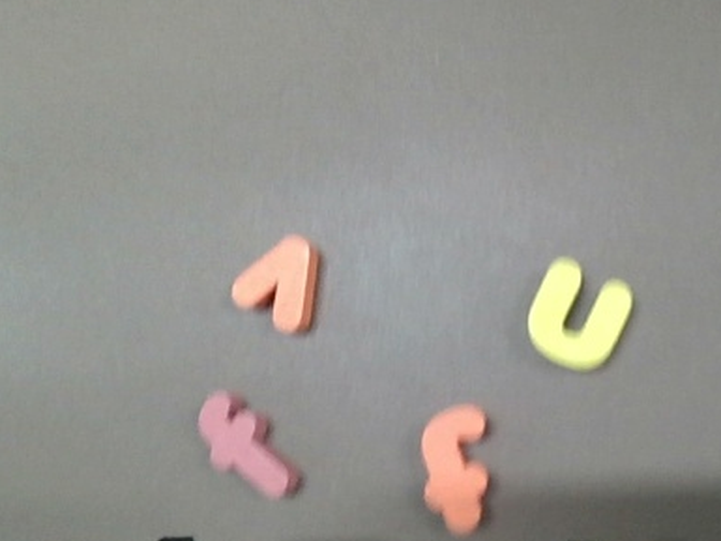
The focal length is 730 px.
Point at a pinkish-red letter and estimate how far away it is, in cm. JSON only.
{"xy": [246, 442], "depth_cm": 20.2}
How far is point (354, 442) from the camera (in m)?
0.204
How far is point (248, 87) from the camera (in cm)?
22.2
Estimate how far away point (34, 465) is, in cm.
22.0
